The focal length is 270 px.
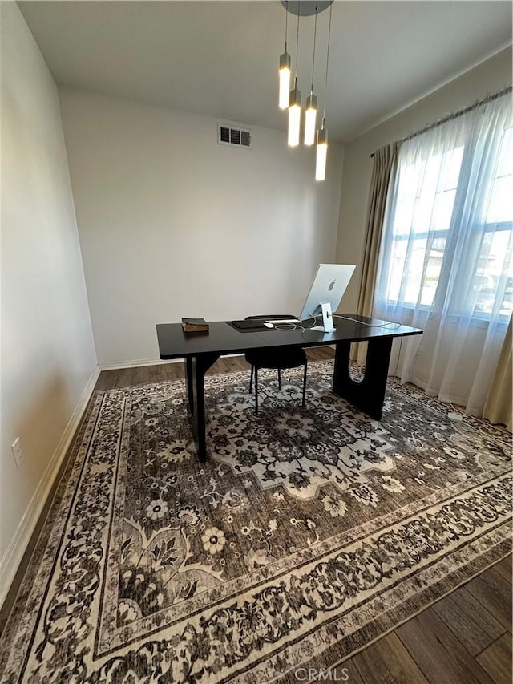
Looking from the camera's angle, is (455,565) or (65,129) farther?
(65,129)

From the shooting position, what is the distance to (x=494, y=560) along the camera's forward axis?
1206 millimetres

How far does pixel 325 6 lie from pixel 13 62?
6.43 ft

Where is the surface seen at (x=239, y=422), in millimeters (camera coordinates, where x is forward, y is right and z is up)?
(2209, -142, -666)

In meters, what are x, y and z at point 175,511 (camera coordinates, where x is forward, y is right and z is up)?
(1.42, -0.43, -0.89)

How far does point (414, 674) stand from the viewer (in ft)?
2.81

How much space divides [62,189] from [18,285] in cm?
151

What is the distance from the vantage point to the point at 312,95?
146cm

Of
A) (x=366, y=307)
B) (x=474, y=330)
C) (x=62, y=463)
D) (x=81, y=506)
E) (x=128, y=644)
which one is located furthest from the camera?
(x=366, y=307)

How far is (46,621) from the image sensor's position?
97 cm

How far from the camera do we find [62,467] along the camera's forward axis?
5.60ft

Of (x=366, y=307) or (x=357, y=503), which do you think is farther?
(x=366, y=307)

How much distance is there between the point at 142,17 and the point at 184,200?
1.44 meters

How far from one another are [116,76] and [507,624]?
427cm

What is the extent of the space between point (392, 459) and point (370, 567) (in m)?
0.81

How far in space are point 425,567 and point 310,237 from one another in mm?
3659

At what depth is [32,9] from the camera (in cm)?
176

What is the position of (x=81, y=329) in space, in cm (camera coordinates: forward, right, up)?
(266, -173, 12)

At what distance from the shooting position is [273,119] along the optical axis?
3.09 m

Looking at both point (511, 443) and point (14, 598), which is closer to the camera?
point (14, 598)

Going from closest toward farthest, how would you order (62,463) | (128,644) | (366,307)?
(128,644) → (62,463) → (366,307)

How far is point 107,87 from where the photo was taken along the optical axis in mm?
2557

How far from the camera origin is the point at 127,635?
36.7 inches
